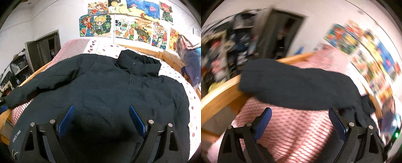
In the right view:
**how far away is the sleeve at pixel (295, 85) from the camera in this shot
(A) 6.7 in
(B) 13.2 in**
A

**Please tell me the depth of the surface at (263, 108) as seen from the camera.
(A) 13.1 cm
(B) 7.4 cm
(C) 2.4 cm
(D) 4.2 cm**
A

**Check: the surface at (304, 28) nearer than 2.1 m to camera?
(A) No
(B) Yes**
B

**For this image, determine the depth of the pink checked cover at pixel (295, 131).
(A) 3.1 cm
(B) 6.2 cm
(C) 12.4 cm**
C

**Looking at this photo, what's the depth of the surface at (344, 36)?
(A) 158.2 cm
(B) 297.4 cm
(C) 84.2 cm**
C

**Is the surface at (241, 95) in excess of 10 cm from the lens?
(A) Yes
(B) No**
A

